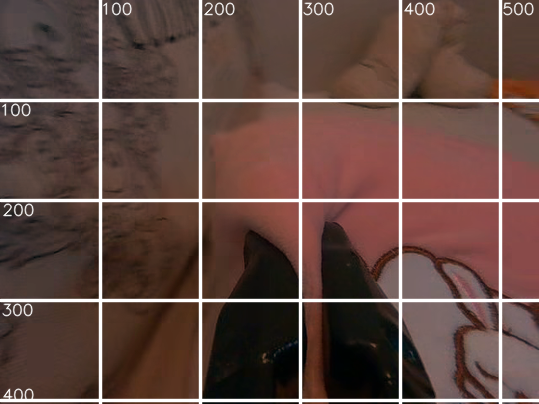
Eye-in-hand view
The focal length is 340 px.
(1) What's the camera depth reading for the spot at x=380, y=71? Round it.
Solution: 100 cm.
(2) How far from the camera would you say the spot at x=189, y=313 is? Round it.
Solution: 37 cm.
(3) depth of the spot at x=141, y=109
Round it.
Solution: 29 cm.
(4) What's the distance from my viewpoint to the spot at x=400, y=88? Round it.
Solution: 101 cm.
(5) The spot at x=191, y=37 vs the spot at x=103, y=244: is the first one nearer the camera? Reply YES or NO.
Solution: NO.
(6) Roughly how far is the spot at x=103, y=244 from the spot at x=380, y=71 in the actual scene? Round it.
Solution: 97 cm.
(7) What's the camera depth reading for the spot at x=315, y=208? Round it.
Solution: 9 cm.
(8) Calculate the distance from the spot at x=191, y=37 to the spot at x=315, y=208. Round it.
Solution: 44 cm.
